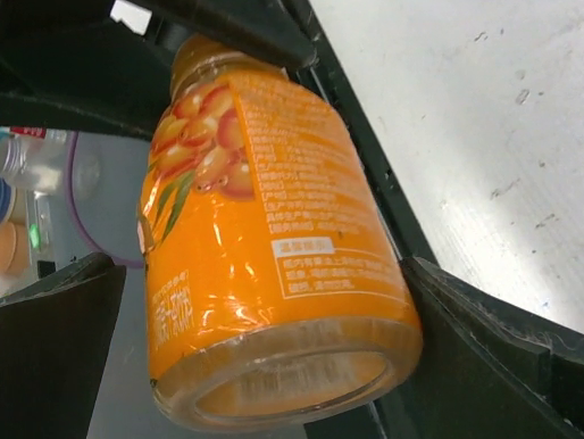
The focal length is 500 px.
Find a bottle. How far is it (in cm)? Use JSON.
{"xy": [286, 332], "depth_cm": 9.1}
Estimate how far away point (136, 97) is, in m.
0.17
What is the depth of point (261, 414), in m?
0.12
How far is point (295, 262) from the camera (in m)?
0.10
